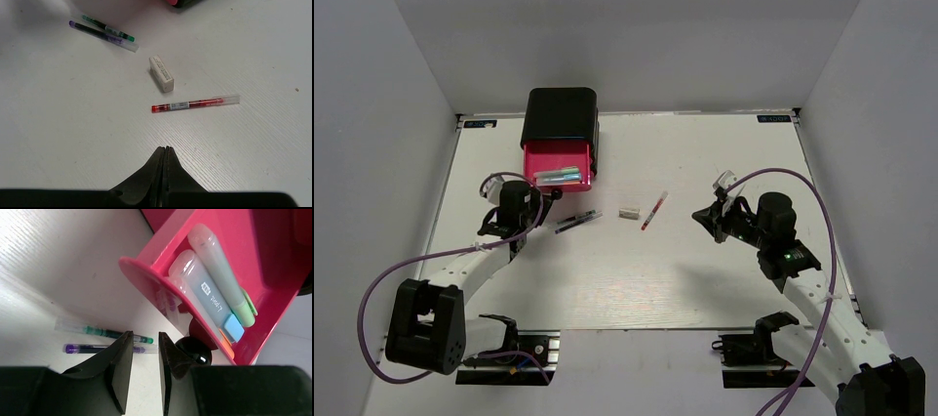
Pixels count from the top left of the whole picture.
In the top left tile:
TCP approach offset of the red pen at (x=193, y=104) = 7 in
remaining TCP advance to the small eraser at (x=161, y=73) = 8 in
